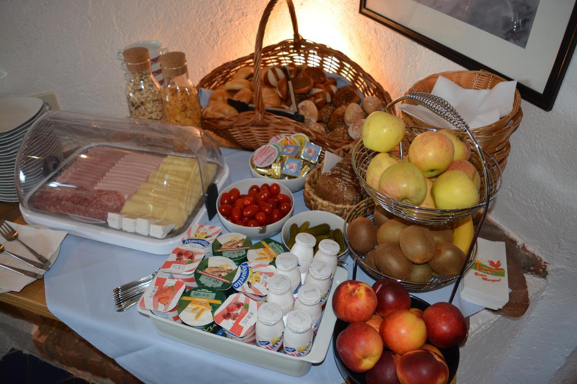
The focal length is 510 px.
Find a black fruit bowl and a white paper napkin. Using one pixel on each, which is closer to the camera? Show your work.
Black fruit bowl: at (360, 376), depth ≈ 71.0 cm
White paper napkin: at (467, 104), depth ≈ 103.4 cm
Depths: 71.0 < 103.4
Closer: black fruit bowl
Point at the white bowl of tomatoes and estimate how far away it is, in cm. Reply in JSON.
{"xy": [255, 207], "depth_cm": 96.1}
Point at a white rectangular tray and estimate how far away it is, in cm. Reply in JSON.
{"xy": [254, 350], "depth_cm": 73.3}
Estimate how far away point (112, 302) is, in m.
0.857
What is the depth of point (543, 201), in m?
1.006
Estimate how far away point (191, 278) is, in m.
0.813
